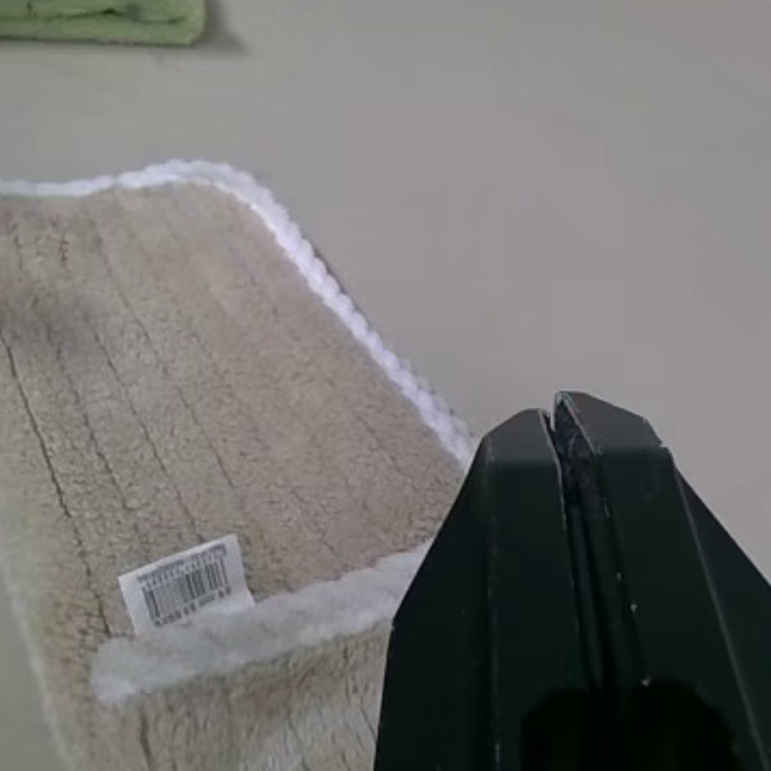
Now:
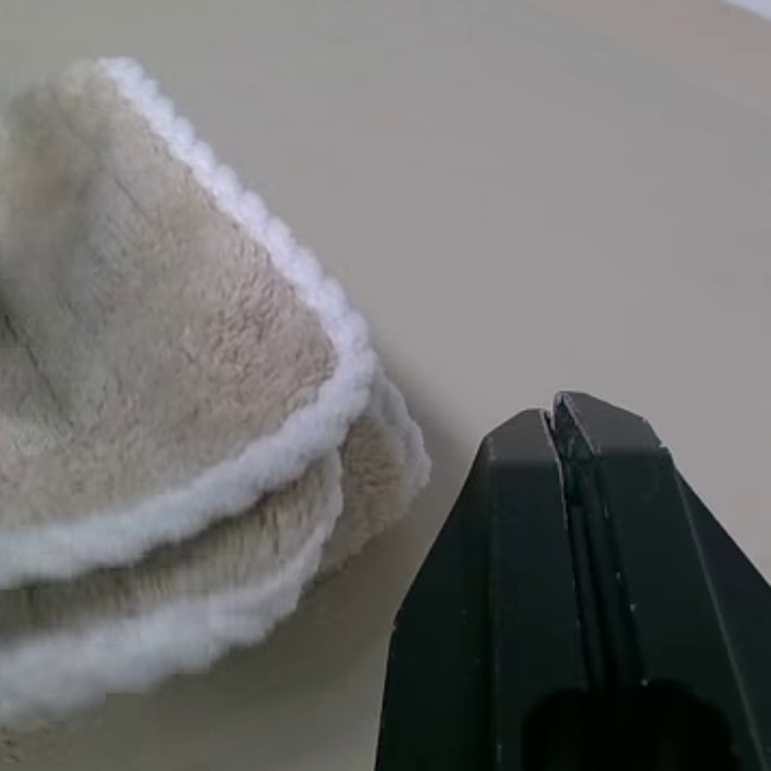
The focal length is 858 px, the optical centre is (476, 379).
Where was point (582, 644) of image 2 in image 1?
on the gripper
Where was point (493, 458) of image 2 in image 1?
on the gripper
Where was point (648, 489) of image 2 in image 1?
on the gripper
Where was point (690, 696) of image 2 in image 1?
on the gripper
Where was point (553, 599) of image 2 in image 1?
on the gripper
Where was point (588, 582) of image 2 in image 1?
on the gripper
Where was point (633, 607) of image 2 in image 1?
on the gripper
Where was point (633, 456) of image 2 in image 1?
on the gripper
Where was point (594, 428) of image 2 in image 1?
on the gripper
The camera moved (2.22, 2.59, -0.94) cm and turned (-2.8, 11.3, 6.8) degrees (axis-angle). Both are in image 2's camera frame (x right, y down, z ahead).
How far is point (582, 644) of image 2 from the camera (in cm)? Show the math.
In image 1: it moves with the camera, so can't triangulate
Depth ~ 6.1 cm
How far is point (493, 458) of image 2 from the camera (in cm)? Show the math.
In image 1: it moves with the camera, so can't triangulate
Depth ~ 7.7 cm
